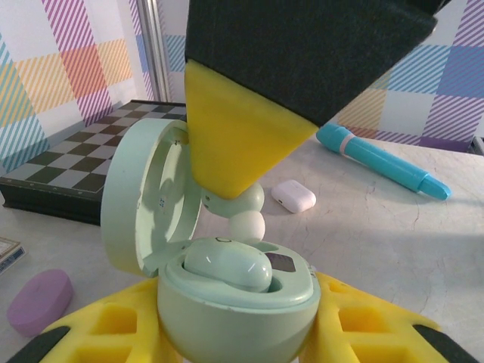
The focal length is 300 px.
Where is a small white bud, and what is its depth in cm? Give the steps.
Position in the image: (293, 196)
Edge pixels: (278, 183), (308, 208)
Size in the image = √((308 - 278)² + (208 - 183)²) = 39 px
Physical size ≈ 5.4 cm
Distance = focal length × physical size / size in the image = 300 × 5.4 / 39 = 41.5 cm
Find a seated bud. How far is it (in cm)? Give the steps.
Position in the image: (228, 266)
Edge pixels: (188, 248), (272, 276)
Size in the image = √((272 - 188)² + (276 - 248)²) = 89 px
Physical size ≈ 2.0 cm
Distance = focal length × physical size / size in the image = 300 × 2.0 / 89 = 6.7 cm
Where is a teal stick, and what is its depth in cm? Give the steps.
Position in the image: (382, 161)
Edge pixels: (378, 173), (389, 153)
Size in the image = √((389 - 378)² + (173 - 153)²) = 23 px
Physical size ≈ 3.5 cm
Distance = focal length × physical size / size in the image = 300 × 3.5 / 23 = 45.7 cm
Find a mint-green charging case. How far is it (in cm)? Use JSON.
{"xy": [234, 302], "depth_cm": 5.5}
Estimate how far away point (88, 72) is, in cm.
61.1
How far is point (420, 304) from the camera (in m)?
0.283
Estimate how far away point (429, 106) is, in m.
0.589
